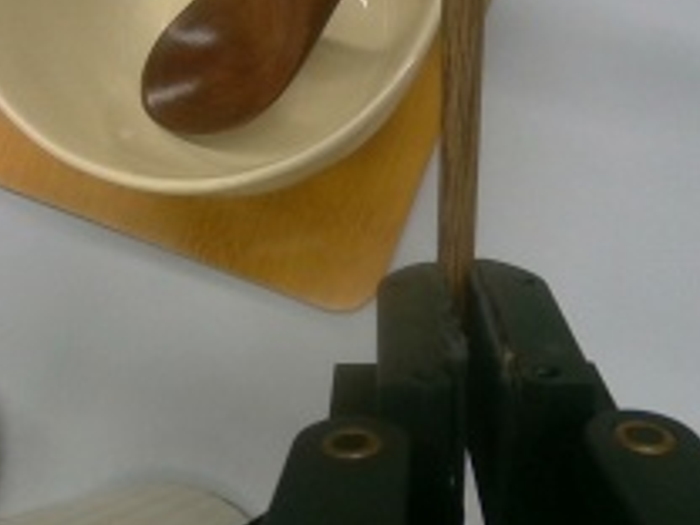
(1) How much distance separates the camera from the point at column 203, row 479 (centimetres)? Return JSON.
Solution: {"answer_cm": 22.5}
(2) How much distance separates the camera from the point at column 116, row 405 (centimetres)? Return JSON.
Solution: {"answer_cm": 23.2}
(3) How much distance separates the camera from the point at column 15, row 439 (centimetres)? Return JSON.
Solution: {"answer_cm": 23.4}
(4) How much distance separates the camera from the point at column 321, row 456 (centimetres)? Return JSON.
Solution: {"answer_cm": 7.2}
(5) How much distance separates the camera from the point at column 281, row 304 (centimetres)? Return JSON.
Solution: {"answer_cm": 22.9}
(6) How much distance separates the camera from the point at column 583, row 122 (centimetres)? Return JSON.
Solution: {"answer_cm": 22.4}
